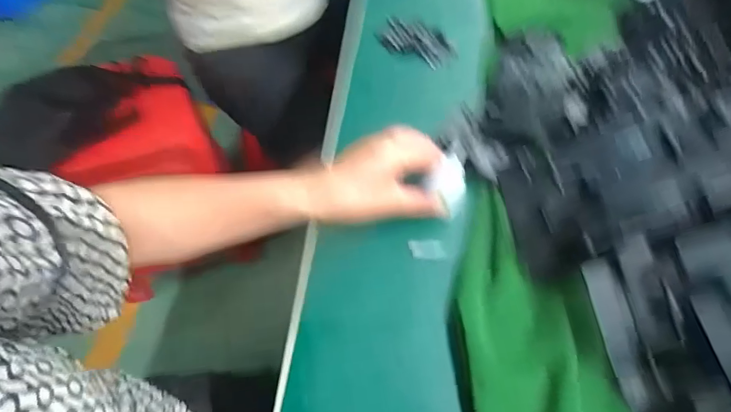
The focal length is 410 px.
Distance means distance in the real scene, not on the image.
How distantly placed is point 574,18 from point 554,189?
352 mm

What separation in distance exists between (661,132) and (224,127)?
2.504 ft

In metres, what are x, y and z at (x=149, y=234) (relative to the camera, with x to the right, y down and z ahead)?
(-0.184, 0.024, 0.351)

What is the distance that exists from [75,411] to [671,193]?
430 millimetres

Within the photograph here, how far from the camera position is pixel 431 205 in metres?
0.361

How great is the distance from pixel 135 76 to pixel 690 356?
3.088ft

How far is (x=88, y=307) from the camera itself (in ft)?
1.015

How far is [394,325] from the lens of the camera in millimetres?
330

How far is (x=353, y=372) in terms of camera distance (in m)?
0.315

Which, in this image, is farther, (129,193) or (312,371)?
(129,193)

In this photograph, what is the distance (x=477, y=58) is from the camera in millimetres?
553

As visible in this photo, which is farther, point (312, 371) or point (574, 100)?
point (574, 100)

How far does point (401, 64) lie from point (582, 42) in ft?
0.749

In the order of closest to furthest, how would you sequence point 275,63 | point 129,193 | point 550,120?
point 129,193 < point 550,120 < point 275,63

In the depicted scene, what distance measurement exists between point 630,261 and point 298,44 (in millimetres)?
643

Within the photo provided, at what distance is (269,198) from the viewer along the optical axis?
1.153 ft

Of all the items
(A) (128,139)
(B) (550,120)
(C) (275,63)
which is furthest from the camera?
(A) (128,139)

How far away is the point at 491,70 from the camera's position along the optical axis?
0.528 metres

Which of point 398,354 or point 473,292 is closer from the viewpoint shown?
point 398,354

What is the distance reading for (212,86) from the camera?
822mm

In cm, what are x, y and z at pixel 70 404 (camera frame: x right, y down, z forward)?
(-17.5, 11.7, 24.3)

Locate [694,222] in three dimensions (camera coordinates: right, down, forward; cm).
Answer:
(24.1, 1.2, 30.2)

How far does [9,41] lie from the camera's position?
1.535 metres
